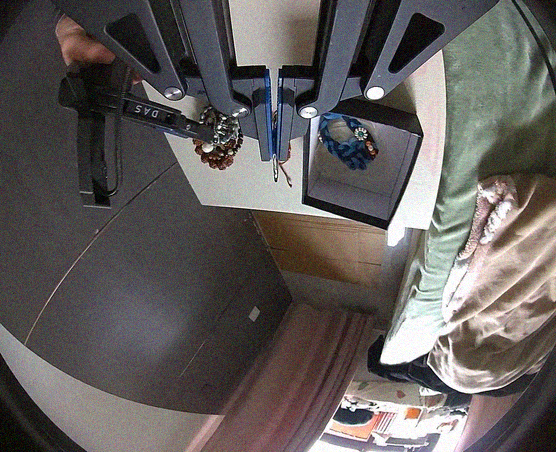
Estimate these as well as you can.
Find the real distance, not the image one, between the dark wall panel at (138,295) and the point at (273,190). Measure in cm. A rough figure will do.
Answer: 68cm
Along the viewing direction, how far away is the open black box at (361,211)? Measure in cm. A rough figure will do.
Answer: 23cm
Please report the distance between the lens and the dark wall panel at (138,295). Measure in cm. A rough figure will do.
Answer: 63cm
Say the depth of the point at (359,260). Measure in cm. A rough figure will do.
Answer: 104cm
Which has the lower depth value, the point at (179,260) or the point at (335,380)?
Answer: The point at (179,260)
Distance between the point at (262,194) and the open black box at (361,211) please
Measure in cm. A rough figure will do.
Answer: 18cm
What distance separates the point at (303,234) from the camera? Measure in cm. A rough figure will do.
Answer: 110cm
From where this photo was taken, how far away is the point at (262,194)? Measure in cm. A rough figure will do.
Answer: 36cm
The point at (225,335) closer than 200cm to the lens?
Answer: Yep
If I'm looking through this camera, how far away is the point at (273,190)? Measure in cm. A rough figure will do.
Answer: 34cm
